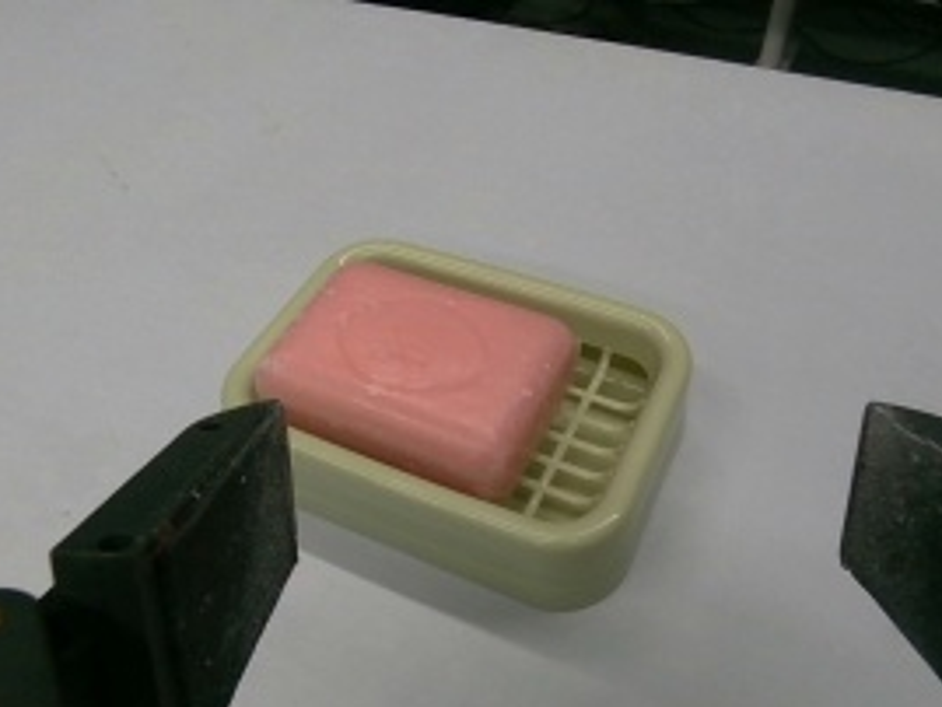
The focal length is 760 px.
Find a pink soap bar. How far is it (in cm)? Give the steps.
Location: (418, 372)
Opposite edges: (295, 322), (546, 421)
Span in the image = sqrt((546 - 295)^2 + (421 - 322)^2) = 270 px
Actual span ≈ 7.5 cm
Distance from the camera = focal length * actual span / span in the image = 760 * 7.5 / 270 = 21.1 cm
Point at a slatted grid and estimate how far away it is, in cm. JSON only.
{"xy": [572, 467], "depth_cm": 21.2}
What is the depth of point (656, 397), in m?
0.206
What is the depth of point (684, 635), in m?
0.198
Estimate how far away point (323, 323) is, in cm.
21.1
